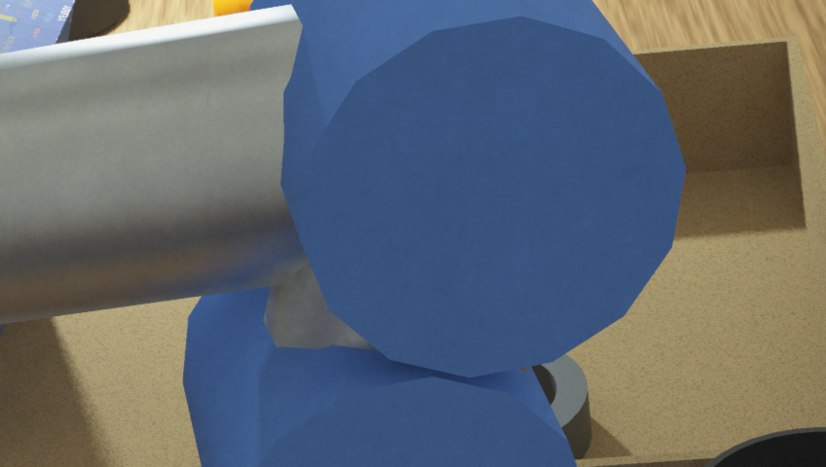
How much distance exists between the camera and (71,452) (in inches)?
44.00

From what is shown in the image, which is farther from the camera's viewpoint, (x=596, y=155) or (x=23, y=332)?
(x=23, y=332)

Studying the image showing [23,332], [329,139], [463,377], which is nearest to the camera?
[329,139]

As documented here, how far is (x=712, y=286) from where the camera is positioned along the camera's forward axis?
119.0 centimetres

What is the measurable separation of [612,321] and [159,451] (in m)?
0.47

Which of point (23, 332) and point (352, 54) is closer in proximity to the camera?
point (352, 54)

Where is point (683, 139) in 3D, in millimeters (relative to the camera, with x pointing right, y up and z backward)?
(144, 50, -1295)

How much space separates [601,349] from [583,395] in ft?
0.28

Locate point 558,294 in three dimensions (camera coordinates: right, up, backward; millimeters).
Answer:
(41, -17, -677)

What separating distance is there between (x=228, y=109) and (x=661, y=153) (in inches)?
4.86

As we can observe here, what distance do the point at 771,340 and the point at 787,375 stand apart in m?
0.03

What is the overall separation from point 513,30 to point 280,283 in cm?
12.2

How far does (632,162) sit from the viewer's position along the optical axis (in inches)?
26.13

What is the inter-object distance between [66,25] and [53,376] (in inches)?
6.94

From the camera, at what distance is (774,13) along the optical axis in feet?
4.90

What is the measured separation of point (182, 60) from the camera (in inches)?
27.58

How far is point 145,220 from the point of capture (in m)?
0.70

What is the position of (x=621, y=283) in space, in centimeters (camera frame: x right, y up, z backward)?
(5.8, -1.4, -67.9)

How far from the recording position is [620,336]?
1156 mm

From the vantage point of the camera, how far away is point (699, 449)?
1061 millimetres

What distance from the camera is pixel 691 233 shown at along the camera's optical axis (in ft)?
4.08

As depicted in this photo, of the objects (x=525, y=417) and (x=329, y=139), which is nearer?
(x=329, y=139)

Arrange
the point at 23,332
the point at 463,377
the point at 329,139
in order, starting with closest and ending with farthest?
the point at 329,139 → the point at 463,377 → the point at 23,332
